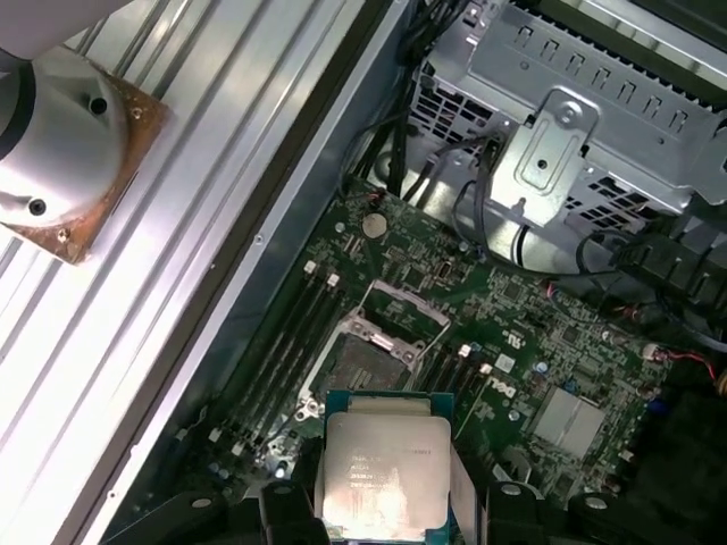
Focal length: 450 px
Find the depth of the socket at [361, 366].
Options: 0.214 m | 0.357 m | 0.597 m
0.357 m

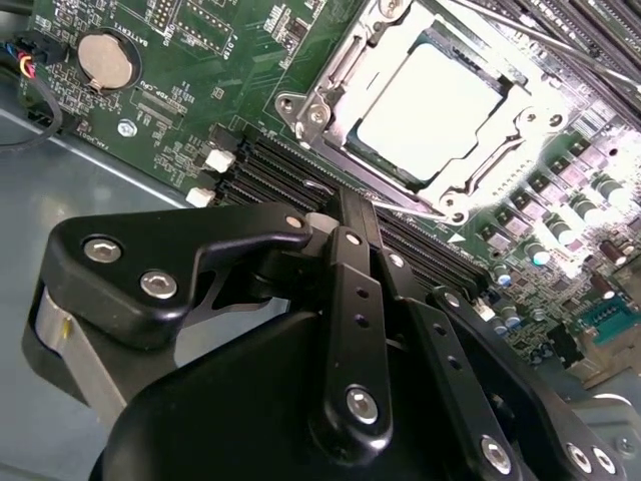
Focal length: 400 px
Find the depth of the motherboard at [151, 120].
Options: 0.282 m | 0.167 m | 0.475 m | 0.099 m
0.167 m

